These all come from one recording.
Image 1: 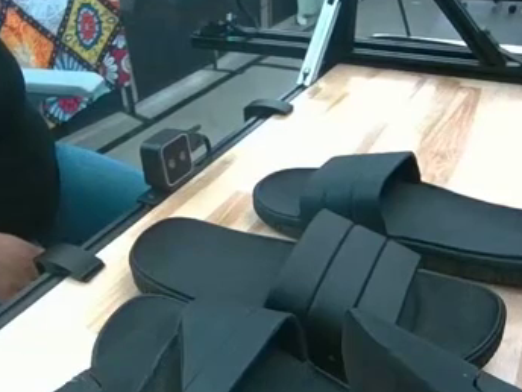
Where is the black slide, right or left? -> right
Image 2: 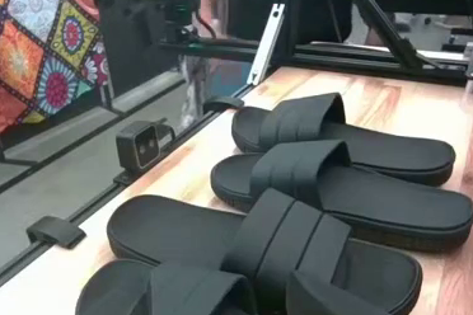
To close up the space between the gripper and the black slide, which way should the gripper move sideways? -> right
